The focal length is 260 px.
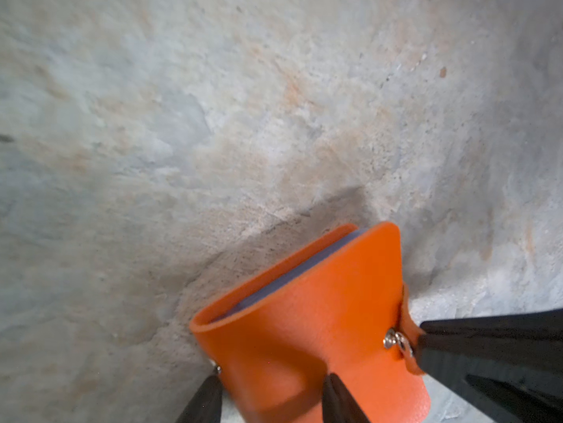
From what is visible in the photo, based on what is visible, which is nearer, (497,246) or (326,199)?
(326,199)

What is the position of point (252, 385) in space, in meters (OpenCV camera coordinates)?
(-0.009, 0.052, 0.079)

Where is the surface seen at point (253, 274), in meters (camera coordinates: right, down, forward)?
(-0.010, 0.021, 0.091)

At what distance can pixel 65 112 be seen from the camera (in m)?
0.06

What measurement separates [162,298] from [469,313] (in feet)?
0.56

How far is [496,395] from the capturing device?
0.09 metres

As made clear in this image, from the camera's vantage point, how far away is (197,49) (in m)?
0.07

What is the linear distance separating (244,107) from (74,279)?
0.07 metres

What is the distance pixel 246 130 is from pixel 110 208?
0.143 ft

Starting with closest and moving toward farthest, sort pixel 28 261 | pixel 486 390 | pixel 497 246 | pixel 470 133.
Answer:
pixel 28 261, pixel 486 390, pixel 470 133, pixel 497 246

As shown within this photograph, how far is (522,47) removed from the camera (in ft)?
0.44

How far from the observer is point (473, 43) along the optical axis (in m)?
0.12

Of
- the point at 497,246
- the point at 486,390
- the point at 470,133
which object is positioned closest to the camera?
the point at 486,390

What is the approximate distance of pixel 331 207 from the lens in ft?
0.33

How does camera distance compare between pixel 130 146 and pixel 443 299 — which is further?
pixel 443 299

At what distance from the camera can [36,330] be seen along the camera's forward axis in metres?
0.07

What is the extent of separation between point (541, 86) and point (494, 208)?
6.0 centimetres

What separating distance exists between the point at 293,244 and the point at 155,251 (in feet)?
0.15

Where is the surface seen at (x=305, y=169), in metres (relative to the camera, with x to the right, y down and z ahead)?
(0.008, -0.013, 0.094)

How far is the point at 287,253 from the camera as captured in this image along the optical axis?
0.10 m

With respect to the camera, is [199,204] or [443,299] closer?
[199,204]

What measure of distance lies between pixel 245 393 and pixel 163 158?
71 mm

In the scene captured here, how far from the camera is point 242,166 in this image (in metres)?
0.08
